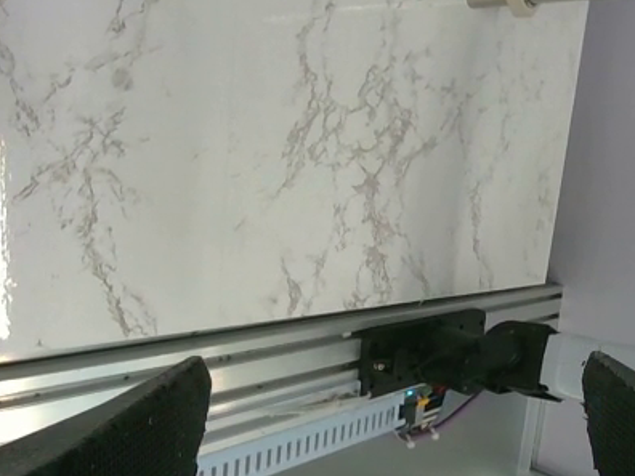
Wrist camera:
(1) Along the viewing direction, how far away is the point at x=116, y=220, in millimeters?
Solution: 420 millimeters
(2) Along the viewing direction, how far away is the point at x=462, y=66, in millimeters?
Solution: 628 millimeters
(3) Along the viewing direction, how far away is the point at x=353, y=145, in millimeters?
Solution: 547 millimeters
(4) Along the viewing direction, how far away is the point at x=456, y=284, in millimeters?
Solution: 683 millimeters
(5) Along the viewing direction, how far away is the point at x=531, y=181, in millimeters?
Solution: 755 millimeters
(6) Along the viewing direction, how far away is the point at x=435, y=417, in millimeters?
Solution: 688 millimeters
